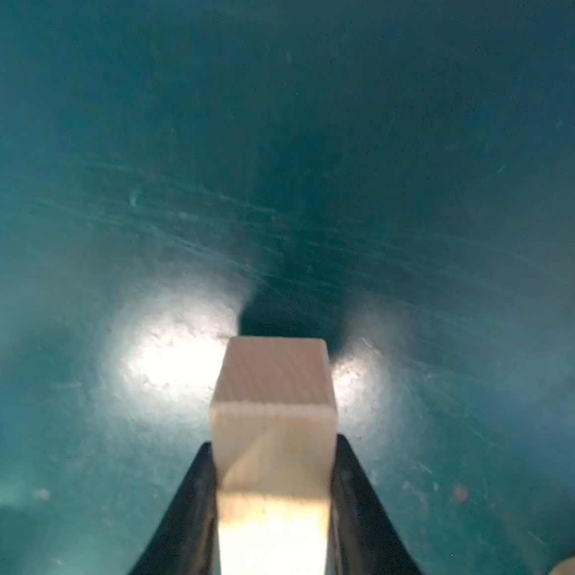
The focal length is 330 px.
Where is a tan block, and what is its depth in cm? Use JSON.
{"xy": [273, 414], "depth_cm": 7.3}
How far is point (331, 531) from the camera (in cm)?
8.5
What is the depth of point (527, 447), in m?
0.113
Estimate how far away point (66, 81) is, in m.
0.090
